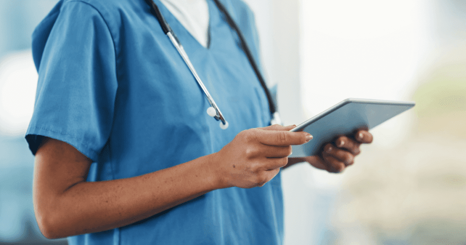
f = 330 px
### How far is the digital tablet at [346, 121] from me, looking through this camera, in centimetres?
47.3 centimetres

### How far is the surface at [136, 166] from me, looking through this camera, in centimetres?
44.8 centimetres

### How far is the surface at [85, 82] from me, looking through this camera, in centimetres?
41.0 centimetres

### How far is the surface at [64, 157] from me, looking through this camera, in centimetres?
39.7 centimetres

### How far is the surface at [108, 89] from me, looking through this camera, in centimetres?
43.2 centimetres

